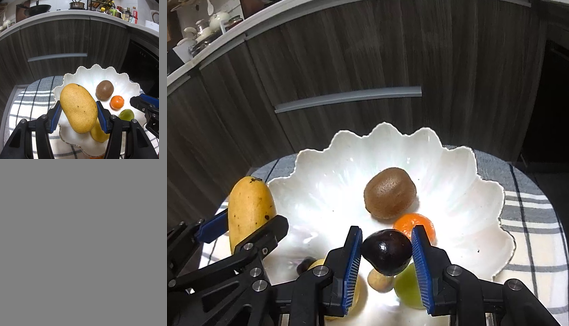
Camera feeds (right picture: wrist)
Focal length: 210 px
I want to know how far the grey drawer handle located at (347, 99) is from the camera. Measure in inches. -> 28.0 in
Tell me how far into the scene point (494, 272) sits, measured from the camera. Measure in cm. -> 13.3 cm
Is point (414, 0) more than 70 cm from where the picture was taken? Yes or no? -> no
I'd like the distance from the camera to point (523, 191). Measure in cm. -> 23.9 cm
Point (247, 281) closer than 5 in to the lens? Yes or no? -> yes
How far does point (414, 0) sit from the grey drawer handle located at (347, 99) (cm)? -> 40.5 cm
